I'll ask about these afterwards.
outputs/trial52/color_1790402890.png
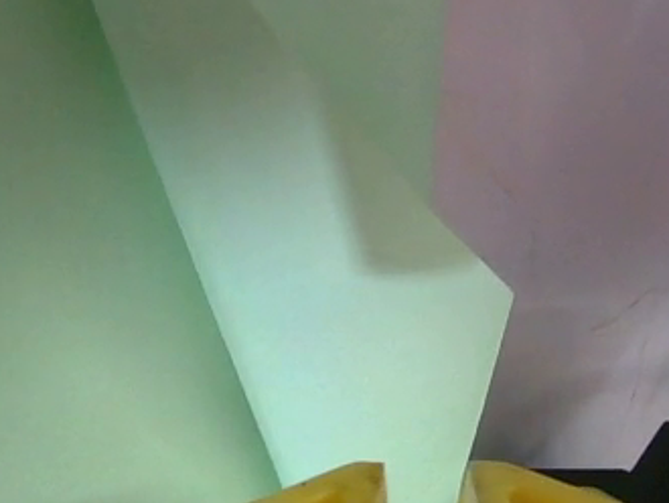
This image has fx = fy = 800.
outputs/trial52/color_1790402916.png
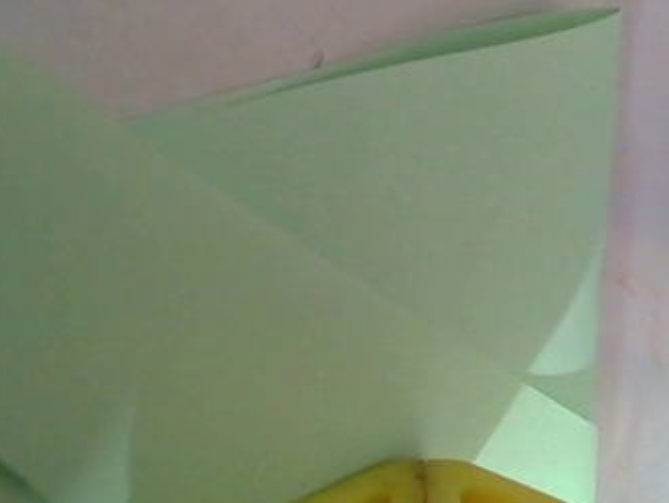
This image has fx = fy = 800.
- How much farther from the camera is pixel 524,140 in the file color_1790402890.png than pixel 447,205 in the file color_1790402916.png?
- 3.6 inches.
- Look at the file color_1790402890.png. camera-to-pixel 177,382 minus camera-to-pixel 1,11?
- 1.3 inches.
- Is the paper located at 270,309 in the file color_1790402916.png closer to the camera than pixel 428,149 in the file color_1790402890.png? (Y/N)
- Y.
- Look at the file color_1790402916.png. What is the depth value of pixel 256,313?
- 2.8 inches.
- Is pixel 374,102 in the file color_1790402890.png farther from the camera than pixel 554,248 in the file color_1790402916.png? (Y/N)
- Y.
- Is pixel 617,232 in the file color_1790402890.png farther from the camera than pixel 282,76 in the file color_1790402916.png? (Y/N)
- Y.
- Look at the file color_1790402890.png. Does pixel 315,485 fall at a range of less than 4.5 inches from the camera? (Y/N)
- Y.
